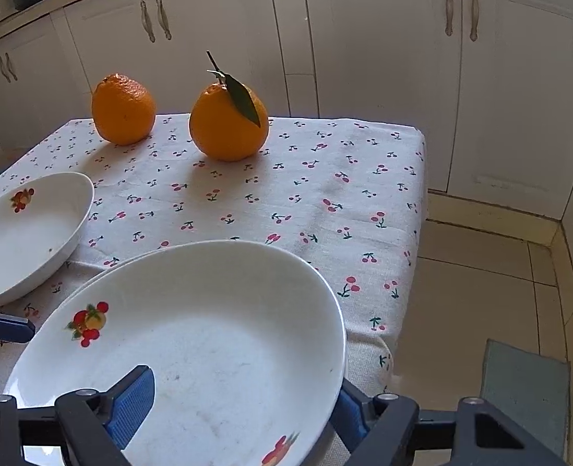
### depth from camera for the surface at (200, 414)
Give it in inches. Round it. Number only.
6

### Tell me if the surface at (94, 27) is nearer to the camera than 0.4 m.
No.

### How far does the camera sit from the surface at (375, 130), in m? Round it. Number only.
0.43

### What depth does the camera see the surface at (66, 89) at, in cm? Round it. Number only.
129

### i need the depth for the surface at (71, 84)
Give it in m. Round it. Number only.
1.26

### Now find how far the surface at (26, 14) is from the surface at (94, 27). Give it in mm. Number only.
336

